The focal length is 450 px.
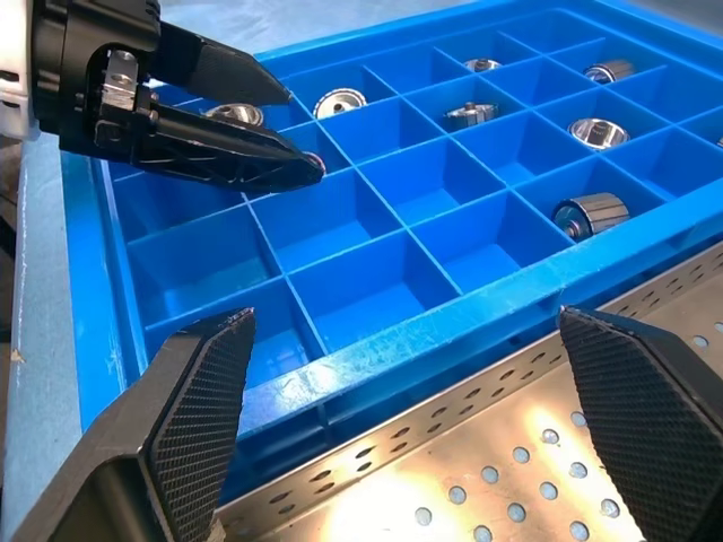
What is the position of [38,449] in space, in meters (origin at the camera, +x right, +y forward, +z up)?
(-0.132, 0.187, -0.078)

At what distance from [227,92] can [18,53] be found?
0.103m

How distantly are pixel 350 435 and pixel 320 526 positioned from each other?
0.042 metres

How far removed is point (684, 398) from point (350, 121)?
24.0 cm

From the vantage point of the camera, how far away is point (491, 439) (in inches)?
7.31

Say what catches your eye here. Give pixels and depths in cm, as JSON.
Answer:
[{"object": "blue tray", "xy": [452, 328], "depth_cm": 14.5}]

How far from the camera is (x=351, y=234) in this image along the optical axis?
9.86 inches

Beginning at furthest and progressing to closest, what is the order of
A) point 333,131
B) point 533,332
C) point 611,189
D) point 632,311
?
point 333,131 → point 611,189 → point 632,311 → point 533,332

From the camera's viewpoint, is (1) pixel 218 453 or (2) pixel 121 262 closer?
(1) pixel 218 453

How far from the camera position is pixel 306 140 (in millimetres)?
265

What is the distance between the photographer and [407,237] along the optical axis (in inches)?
8.03

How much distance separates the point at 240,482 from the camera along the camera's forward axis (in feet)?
0.474

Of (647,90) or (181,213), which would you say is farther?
(647,90)

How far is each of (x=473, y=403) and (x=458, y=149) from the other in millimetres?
137

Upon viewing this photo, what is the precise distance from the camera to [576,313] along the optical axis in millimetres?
97

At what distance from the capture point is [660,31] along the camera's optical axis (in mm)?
297

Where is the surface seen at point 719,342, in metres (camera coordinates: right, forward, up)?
(0.174, 0.211, -0.036)

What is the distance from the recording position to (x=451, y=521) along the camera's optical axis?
0.167 meters
